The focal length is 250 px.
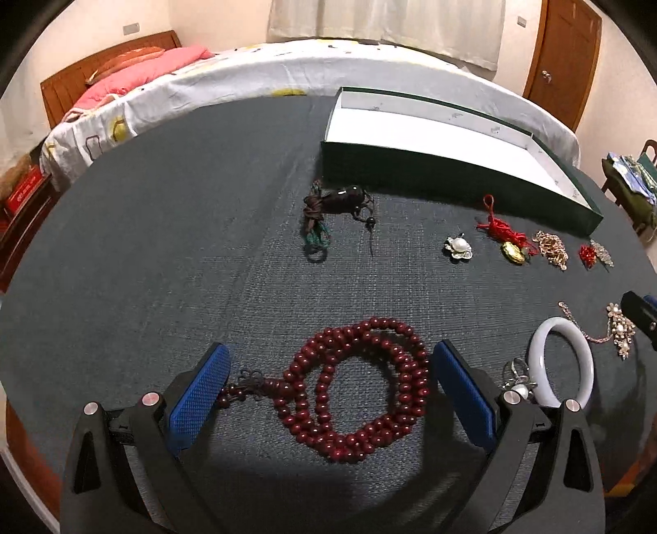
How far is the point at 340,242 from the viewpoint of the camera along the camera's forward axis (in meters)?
0.16

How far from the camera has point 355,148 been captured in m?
0.17

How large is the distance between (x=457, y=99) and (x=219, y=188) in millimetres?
545

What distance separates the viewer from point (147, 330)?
11.7 cm

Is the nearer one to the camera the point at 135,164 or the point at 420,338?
the point at 420,338

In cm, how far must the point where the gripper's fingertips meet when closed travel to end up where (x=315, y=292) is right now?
2.7

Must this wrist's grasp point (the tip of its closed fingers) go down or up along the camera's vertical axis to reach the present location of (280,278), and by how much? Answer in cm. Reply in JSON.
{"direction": "up", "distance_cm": 3.3}

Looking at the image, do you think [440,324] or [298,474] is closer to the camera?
[298,474]

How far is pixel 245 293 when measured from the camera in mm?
135

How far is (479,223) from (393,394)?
149mm

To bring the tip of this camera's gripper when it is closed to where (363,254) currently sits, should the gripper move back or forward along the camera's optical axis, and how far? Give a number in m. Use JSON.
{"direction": "forward", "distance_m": 0.021}

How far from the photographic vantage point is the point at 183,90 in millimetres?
428

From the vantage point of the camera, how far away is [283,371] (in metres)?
0.11

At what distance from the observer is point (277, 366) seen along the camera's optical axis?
0.366 ft

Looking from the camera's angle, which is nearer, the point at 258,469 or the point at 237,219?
the point at 258,469

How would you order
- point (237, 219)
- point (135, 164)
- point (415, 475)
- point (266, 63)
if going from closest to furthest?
point (415, 475) → point (237, 219) → point (135, 164) → point (266, 63)

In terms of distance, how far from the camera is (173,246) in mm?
155

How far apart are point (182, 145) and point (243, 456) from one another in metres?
0.35

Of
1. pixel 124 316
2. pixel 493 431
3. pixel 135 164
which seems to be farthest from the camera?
pixel 135 164

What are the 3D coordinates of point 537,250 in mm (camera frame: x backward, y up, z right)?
(-161, 21, 175)

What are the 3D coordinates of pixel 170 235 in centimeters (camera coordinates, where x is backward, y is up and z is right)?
(-16.1, 2.9, -12.2)

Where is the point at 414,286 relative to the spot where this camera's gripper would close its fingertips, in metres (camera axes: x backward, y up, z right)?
(-0.009, 0.028, 0.048)

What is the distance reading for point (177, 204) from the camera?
183mm

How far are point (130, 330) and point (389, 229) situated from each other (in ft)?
0.59

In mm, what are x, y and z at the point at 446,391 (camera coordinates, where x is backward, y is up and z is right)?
(-90, -49, 49)

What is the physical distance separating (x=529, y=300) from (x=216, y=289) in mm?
203

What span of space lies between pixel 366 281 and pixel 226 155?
0.21 metres
